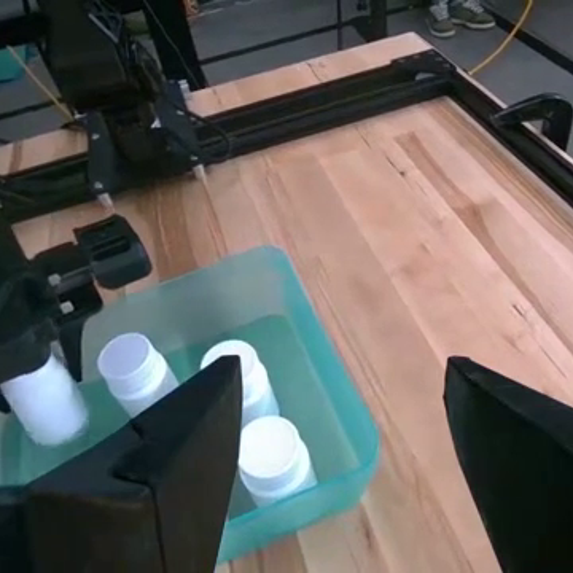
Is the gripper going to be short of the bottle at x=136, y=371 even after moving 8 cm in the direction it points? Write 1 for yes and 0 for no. 1
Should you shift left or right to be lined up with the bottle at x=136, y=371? left
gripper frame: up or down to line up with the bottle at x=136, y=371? down
